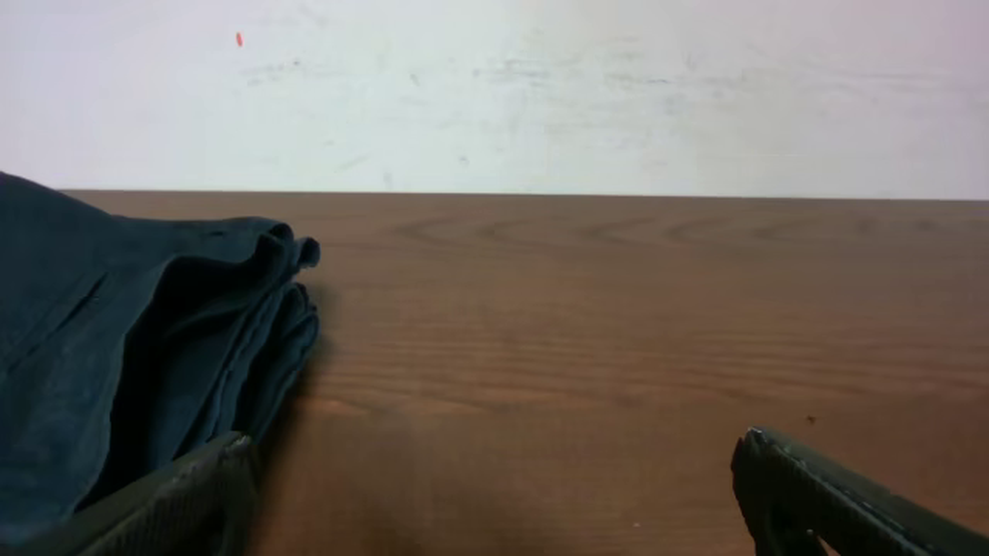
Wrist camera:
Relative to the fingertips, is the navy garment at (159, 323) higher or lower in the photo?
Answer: The navy garment at (159, 323) is higher in the photo.
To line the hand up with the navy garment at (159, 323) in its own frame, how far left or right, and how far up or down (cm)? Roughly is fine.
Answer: Go 14 cm left and 4 cm down.
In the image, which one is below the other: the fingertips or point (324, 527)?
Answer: Point (324, 527) appears below the fingertips in the image.
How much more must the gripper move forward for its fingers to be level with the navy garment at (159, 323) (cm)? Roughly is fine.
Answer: About 11 cm.
